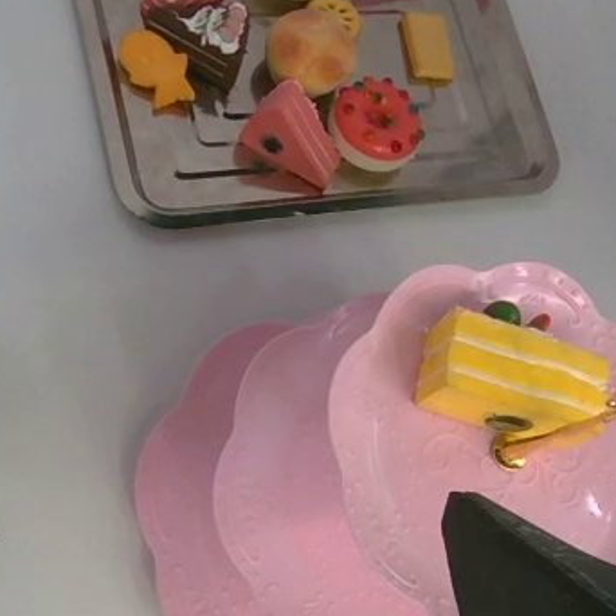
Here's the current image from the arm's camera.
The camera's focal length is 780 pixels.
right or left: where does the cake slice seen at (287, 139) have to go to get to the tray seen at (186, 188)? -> left
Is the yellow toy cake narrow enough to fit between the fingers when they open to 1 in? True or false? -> False
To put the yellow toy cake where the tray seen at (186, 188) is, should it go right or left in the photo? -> left
